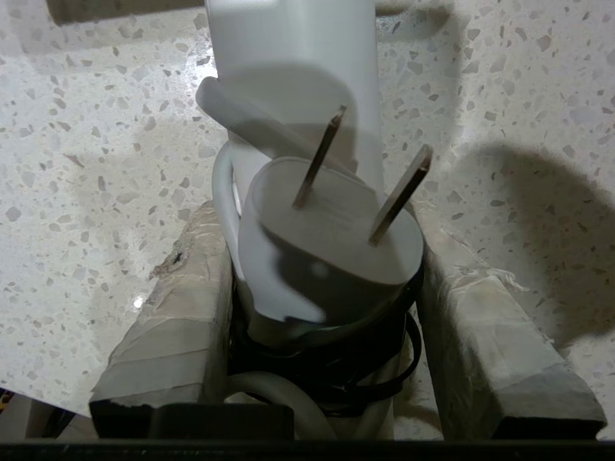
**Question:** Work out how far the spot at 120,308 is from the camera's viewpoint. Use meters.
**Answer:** about 0.164 meters

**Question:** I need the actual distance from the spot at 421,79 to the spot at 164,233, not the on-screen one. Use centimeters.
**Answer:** about 10.9 centimeters

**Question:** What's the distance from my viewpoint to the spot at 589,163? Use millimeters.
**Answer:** about 157 millimeters

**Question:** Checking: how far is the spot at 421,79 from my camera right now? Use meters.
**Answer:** about 0.146 meters

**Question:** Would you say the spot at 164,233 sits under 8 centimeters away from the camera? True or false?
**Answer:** false

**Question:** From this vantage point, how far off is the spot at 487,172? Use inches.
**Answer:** about 6.1 inches

